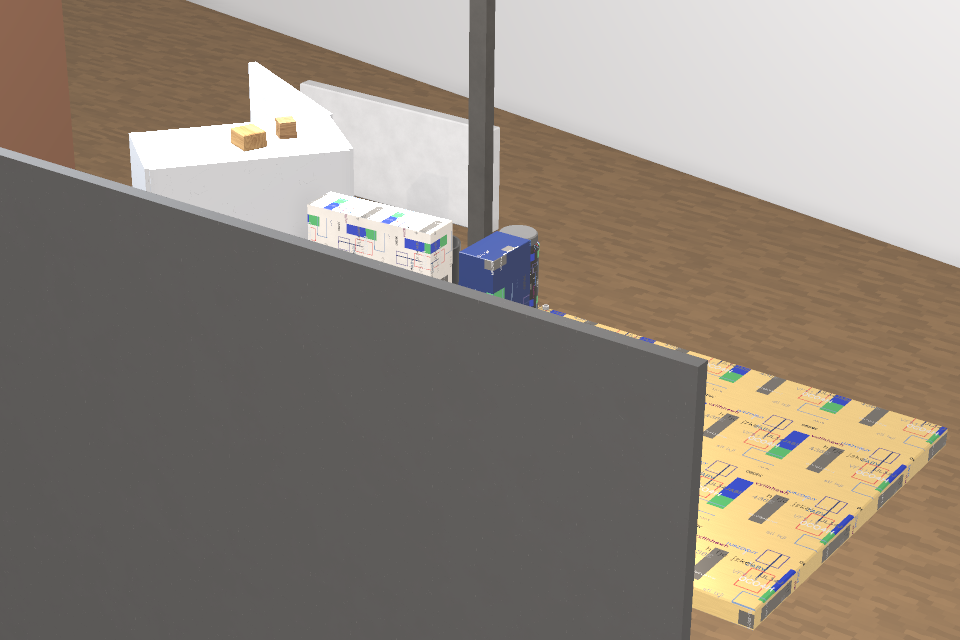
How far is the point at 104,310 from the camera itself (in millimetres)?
2554

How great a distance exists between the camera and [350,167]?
2.905 metres

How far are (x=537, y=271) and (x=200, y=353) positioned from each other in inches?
28.45

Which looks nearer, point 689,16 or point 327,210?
point 327,210

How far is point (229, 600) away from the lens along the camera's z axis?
2610 millimetres

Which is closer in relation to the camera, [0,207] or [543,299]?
[0,207]

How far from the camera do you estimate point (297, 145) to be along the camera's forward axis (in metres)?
2.905

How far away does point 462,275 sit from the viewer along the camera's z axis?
115.14 inches

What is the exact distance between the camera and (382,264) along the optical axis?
226.6cm

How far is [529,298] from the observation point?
2995 millimetres

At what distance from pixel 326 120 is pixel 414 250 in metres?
0.396

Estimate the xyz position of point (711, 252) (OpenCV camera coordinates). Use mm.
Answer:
(650, -190, 5662)

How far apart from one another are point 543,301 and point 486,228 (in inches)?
25.22

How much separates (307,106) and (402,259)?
1.534 feet

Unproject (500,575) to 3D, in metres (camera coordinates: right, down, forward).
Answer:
(0.023, 0.292, 2.307)

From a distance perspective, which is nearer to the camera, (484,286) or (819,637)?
(484,286)

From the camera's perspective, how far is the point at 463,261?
9.561ft
